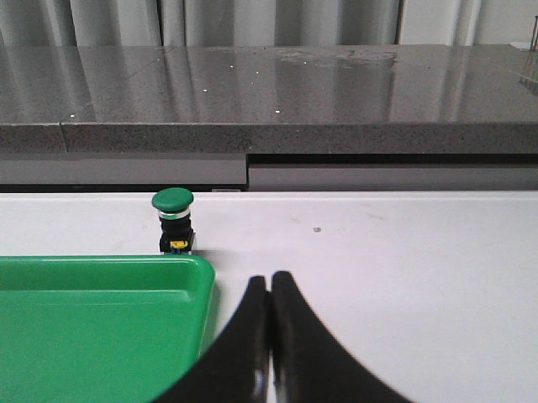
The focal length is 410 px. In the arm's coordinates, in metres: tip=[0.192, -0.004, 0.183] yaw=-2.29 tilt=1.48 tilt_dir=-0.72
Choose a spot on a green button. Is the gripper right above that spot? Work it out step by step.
Green button: pixel (172, 199)
Spot straight below the gripper: below the picture
Offset right in the picture ~ -0.091 m
Offset up in the picture ~ 0.251 m
Picture right, in the arm's axes = (cos(yaw), sin(yaw)) = (cos(-2.29), sin(-2.29)) = (-0.659, -0.752)
Picture up, in the arm's axes = (-sin(yaw), cos(yaw)) = (0.752, -0.659)
Move = offset right * picture right + offset up * picture up = -0.091 * (-0.659, -0.752) + 0.251 * (0.752, -0.659) = (0.249, -0.097) m
New position = tip + move = (0.192, -0.004) + (0.249, -0.097) = (0.441, -0.101) m
Length of the move = sqrt(0.249**2 + (-0.097)**2) = 0.267 m
Lined up (within 0.02 m)? 0.267 >= 0.02, so no
